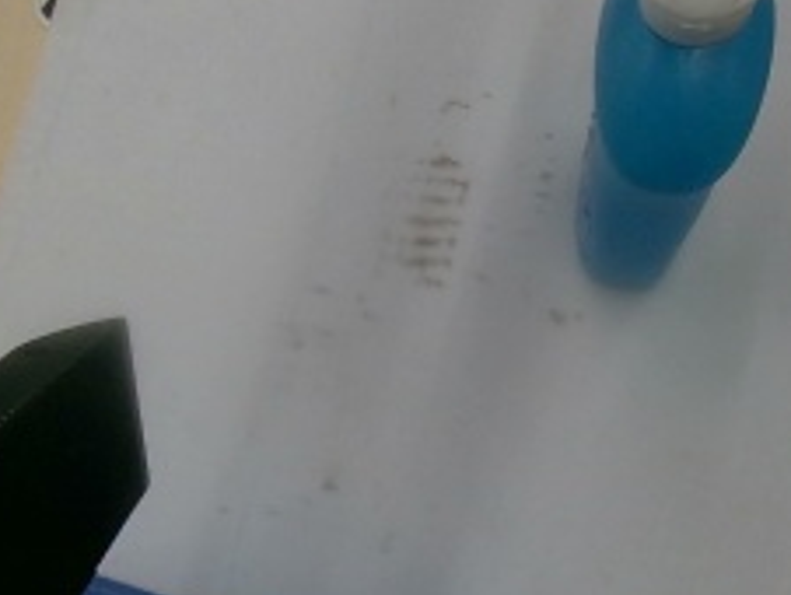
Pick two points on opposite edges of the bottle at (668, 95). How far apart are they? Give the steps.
Physical size ~ 5.1 cm
Opposite edges: (596, 87), (759, 106)
Size in the image = sqrt((759 - 596)**2 + (106 - 87)**2) = 164 px
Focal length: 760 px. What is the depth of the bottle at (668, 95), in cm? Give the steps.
Depth = focal length * physical size / size in the image = 760 * 5.1 / 164 = 23.6 cm
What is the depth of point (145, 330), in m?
0.422
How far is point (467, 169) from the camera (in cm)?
40.6
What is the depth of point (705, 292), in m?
0.374
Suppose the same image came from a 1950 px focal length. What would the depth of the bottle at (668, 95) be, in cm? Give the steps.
Depth = focal length * physical size / size in the image = 1950 * 5.1 / 164 = 60.6 cm
